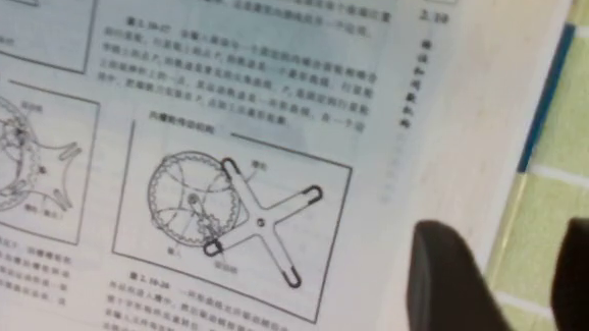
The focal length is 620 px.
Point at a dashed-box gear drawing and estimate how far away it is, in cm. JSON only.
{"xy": [8, 167], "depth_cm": 21.3}
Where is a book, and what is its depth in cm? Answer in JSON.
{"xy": [236, 60], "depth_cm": 18.6}
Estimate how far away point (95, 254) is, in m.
0.21
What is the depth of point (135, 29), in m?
0.19
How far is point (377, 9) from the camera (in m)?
0.17
